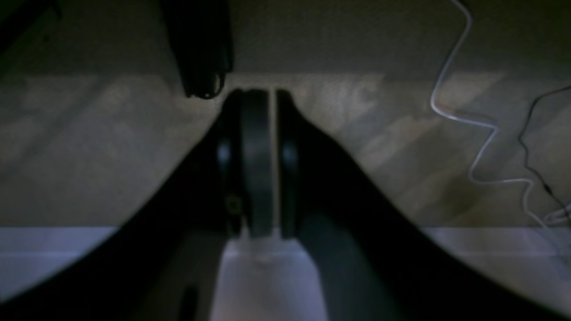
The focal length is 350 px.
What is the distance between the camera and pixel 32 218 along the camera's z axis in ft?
3.53

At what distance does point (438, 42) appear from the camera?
70.7 cm

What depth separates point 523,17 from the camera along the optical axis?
0.68 metres

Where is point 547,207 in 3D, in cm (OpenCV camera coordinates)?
(85.5, 15.2, 119.2)

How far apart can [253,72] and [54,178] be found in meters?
0.66

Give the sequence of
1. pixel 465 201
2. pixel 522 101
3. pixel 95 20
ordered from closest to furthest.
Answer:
pixel 95 20 → pixel 522 101 → pixel 465 201

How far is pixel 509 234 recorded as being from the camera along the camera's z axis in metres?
1.29

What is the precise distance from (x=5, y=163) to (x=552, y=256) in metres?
1.74

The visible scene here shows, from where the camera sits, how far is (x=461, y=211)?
118.4 centimetres

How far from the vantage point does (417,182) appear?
1.05m

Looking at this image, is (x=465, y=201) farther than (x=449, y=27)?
Yes

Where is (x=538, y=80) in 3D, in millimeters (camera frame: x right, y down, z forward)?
(565, -179, 796)

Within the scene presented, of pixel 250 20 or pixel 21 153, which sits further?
pixel 21 153

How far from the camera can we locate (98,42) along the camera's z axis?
2.161 ft

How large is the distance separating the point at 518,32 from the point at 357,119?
36.4 centimetres

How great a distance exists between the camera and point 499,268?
123.4cm

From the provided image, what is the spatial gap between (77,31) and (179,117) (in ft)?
0.89

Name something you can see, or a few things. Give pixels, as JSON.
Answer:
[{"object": "white cable", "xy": [445, 69]}]
